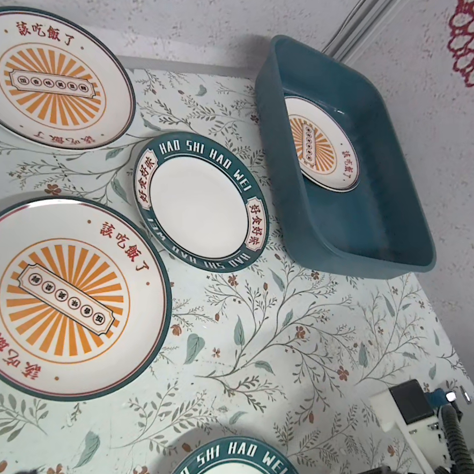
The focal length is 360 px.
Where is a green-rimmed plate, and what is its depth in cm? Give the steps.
Position in the image: (196, 189)
Endpoints: (149, 143), (254, 261)
Span in the image = sqrt((254 - 149)^2 + (261 - 143)^2) = 158 px
True span: about 18.1 cm
Depth = focal length * true span / span in the image = 360 * 18.1 / 158 = 41.2 cm
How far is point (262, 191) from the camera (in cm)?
51.3
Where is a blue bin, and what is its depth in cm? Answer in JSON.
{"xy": [361, 234], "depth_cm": 57.8}
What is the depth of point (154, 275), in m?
0.367
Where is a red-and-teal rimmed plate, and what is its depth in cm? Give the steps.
Position in the image: (64, 303)
Endpoints: (63, 197), (63, 400)
Span in the image = 400 - 197 = 203 px
True span: about 17.7 cm
Depth = focal length * true span / span in the image = 360 * 17.7 / 203 = 31.4 cm
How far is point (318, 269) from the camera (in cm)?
47.6
